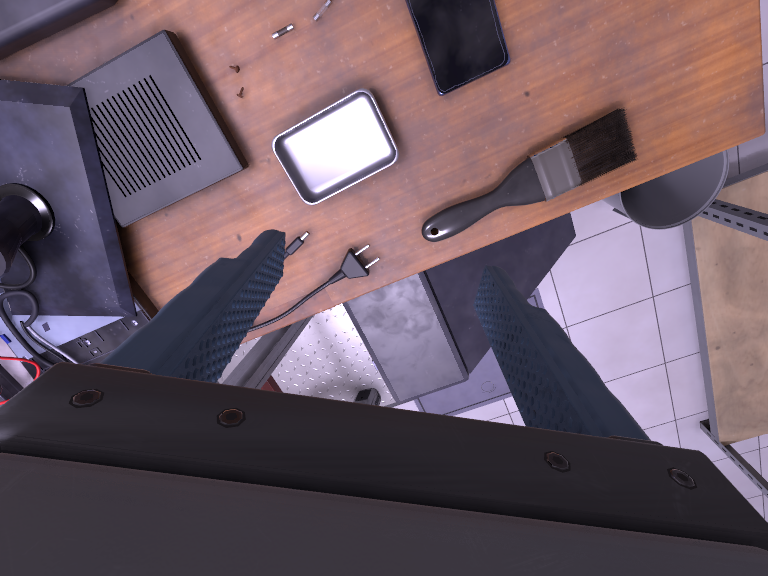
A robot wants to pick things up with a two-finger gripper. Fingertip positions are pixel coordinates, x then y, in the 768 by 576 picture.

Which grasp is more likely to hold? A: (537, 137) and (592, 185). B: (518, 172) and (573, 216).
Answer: A

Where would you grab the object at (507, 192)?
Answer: [[507, 155], [528, 213]]

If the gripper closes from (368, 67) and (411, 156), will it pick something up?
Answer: No

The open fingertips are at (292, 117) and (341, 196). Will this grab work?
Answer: Yes

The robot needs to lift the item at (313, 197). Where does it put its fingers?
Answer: [[314, 104], [358, 188]]

